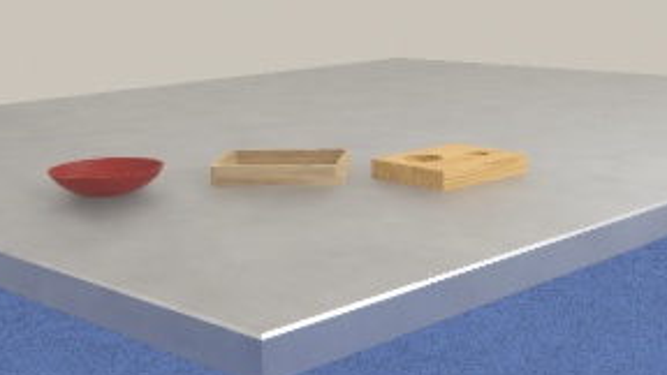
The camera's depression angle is 12 deg.
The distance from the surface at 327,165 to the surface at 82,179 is 203 mm.
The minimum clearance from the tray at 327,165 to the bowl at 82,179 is 39 mm.
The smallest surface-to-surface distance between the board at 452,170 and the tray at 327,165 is 23 mm.
